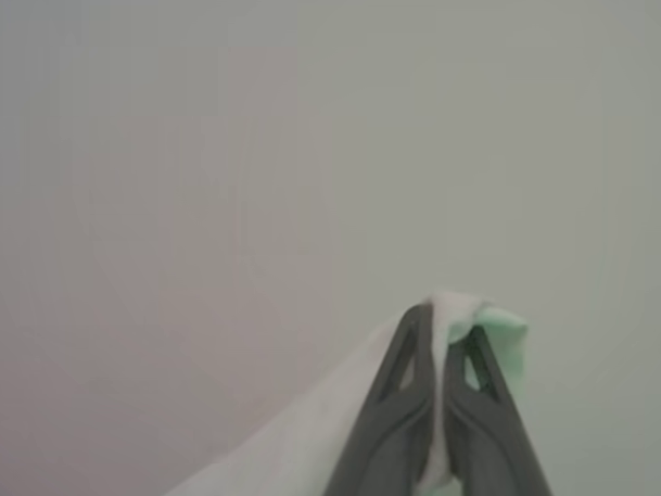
What's the distance from my viewpoint to point <76, 367>?
Answer: approximately 12.6 inches
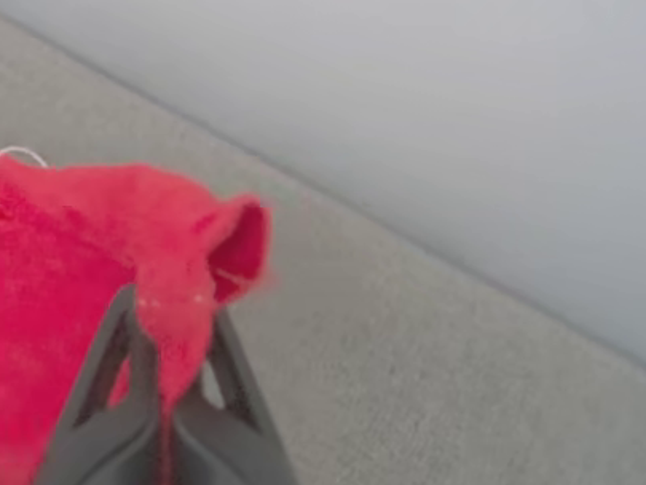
What's the distance from my viewpoint to point <327, 473>?
Answer: approximately 12.7 inches
